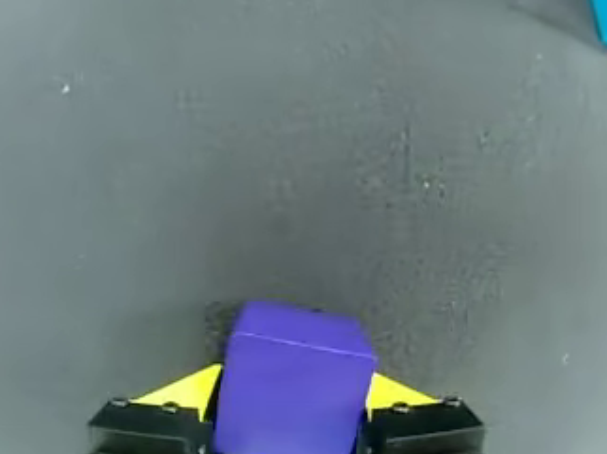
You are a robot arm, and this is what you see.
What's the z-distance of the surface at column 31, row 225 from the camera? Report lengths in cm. 10 cm.
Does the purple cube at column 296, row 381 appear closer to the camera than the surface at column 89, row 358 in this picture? yes
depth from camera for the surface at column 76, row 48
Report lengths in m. Maybe 0.10 m.
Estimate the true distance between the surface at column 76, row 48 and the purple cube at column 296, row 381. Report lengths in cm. They're about 11 cm apart.
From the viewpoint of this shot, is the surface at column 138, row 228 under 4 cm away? no
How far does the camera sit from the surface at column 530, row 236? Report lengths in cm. I'd say 11 cm.
